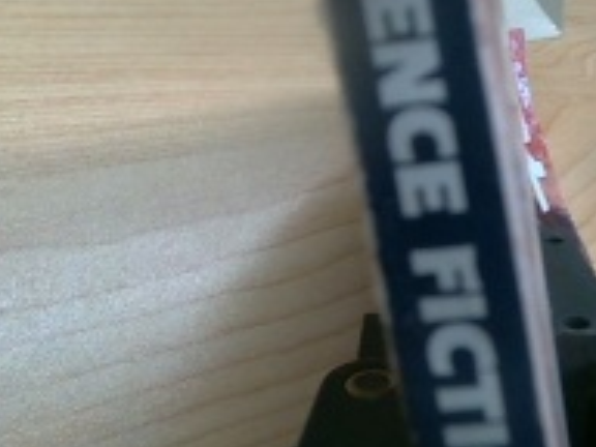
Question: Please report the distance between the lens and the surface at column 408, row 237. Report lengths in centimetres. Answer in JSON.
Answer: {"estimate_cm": 4.1}

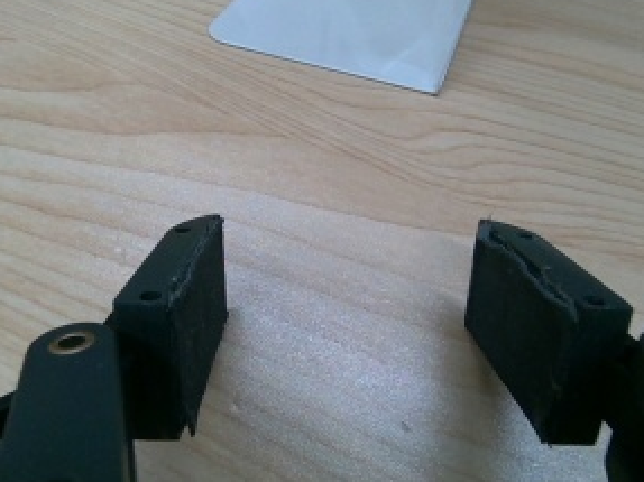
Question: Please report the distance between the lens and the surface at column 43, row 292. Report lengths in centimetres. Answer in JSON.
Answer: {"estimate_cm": 10.8}

